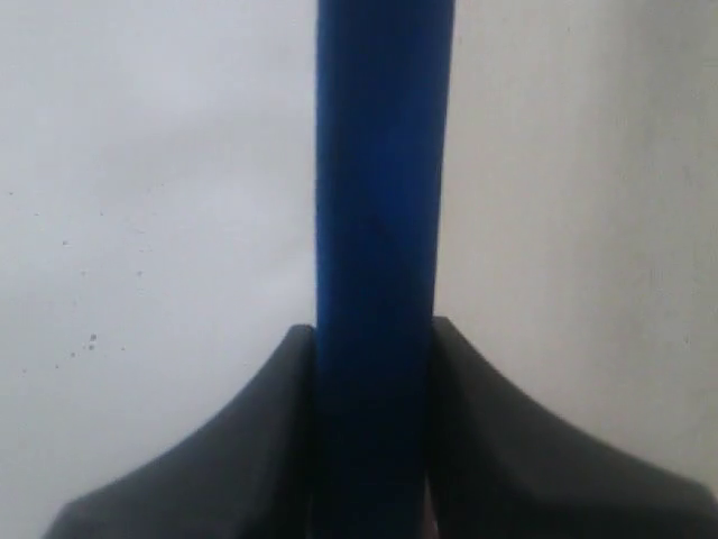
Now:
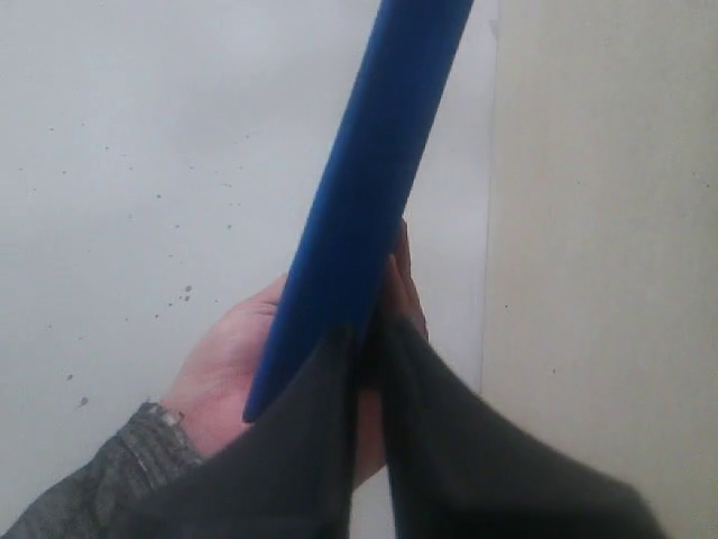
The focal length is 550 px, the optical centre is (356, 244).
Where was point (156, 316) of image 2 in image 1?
[58, 367]
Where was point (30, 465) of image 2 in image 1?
out of view
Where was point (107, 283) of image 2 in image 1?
[4, 334]
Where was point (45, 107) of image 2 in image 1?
out of view
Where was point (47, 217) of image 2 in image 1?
out of view
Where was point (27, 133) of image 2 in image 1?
out of view
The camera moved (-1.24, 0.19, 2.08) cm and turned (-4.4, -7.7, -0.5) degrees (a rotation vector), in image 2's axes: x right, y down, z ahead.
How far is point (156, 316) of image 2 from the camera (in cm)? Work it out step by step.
Match in image 1: (58, 367)
Lens distortion: small
Without the rotation = (58, 367) rotated by (4.4, 7.7, 0.5) degrees = (150, 315)
Parallax in x = 150 − 156 = -6 px, too small to triangulate
Depth by eye ≈ 51.8 cm
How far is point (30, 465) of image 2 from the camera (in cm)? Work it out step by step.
Match in image 1: out of view, so can't triangulate
Depth by eye ≈ 48.8 cm
